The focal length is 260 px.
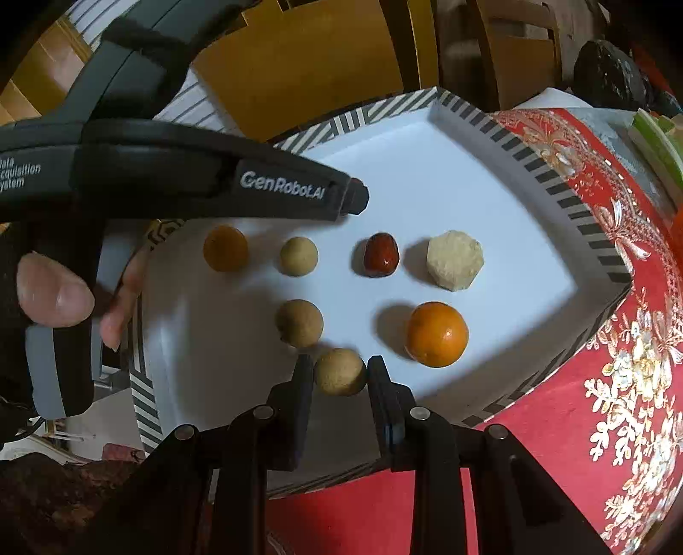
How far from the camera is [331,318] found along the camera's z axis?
15.7 cm

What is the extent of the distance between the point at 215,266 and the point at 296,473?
0.483 feet

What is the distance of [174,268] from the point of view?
211mm

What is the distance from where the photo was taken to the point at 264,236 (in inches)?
7.68

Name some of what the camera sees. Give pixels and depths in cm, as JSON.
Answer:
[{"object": "longan", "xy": [340, 372], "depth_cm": 11.2}, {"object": "mandarin", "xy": [436, 333], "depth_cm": 10.9}]

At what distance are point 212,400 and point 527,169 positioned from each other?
10.93 inches

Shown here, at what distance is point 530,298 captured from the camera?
128 mm

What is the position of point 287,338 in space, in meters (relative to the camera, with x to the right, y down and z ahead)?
(-0.026, 0.024, 0.137)

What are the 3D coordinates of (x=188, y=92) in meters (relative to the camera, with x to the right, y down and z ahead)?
(-0.308, -0.419, 0.355)

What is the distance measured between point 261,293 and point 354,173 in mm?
120

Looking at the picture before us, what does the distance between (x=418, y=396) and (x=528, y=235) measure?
0.129 metres

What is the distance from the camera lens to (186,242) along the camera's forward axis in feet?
0.699

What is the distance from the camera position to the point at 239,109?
405 mm

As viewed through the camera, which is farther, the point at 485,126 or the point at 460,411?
the point at 485,126

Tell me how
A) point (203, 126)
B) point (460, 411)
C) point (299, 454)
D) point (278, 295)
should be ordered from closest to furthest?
point (299, 454), point (460, 411), point (278, 295), point (203, 126)

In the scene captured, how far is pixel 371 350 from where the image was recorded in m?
0.143

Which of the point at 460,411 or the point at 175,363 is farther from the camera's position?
the point at 175,363

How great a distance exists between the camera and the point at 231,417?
14.8 cm
